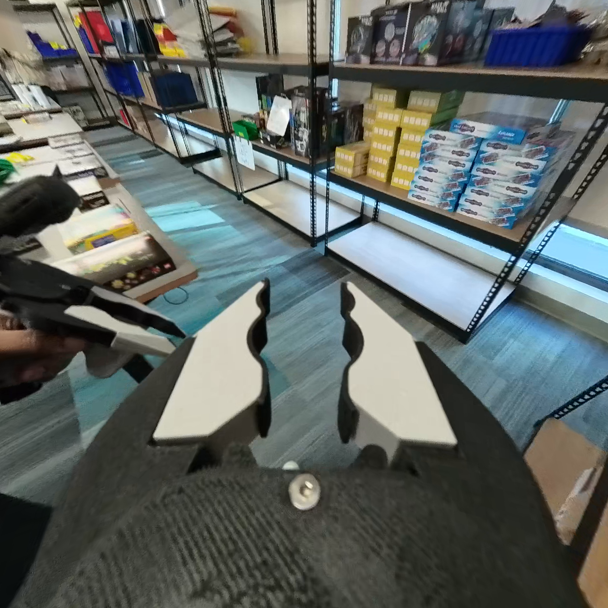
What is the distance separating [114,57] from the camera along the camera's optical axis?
162.40 inches

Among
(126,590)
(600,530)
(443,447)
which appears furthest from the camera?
(600,530)

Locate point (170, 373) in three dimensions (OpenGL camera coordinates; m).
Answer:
(-0.039, -0.021, -0.079)

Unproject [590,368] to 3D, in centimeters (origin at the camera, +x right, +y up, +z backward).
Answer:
(152.9, -35.2, -140.0)

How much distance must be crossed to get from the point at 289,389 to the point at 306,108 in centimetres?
174.2

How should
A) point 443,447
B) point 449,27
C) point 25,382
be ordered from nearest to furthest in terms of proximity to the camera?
point 443,447 < point 25,382 < point 449,27

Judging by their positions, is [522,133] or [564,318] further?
[564,318]

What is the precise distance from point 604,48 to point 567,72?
273 mm

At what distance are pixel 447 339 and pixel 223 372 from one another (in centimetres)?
175.0

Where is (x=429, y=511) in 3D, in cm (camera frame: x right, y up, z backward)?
(2.2, -3.7, -4.6)

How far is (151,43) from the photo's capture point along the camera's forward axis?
298.1 cm

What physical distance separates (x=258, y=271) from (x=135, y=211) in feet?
3.004

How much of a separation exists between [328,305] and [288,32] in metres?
2.339

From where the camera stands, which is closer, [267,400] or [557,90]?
[267,400]

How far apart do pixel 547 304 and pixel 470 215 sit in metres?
0.956

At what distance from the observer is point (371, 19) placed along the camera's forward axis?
1.224m

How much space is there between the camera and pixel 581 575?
429mm

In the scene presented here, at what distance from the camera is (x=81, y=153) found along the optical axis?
6.276ft

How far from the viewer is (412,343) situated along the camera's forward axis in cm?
9.0

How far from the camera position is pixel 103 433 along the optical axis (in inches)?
2.49

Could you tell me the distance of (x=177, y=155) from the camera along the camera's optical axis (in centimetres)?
403.4

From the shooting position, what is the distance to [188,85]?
12.045 feet
